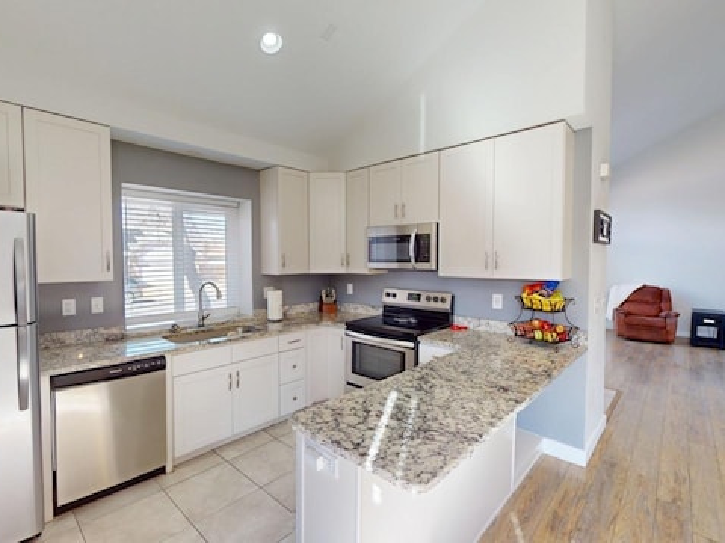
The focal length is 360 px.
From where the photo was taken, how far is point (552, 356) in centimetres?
226

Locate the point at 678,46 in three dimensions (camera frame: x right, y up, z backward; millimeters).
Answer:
(3297, 2369, -4010)

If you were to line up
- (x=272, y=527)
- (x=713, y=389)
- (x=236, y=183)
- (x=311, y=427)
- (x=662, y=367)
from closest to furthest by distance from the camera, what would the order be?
(x=311, y=427) < (x=272, y=527) < (x=236, y=183) < (x=713, y=389) < (x=662, y=367)

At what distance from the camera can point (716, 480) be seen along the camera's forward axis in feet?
8.40

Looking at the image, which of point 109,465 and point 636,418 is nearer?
point 109,465

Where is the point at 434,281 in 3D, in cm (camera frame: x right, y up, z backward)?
(65, -9, -341)

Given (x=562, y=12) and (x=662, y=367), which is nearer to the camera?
(x=562, y=12)

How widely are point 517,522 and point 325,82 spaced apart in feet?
10.9

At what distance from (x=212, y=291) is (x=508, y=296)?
2.66 metres

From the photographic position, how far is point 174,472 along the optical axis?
7.96ft

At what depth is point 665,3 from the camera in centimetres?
323

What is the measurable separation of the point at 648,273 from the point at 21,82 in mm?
8989

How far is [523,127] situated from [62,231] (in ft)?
10.2

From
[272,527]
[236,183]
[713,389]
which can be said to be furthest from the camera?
[713,389]

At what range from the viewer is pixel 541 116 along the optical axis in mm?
2474

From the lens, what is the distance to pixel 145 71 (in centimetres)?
230

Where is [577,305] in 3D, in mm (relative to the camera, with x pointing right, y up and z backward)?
(1504, -241, -2646)

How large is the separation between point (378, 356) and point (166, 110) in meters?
2.54

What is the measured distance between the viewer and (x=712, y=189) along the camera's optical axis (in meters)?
6.43

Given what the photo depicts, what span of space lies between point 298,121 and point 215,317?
2005 millimetres

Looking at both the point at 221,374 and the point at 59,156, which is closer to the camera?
the point at 59,156

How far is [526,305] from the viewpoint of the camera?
2.66 metres

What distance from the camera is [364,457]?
42.3 inches
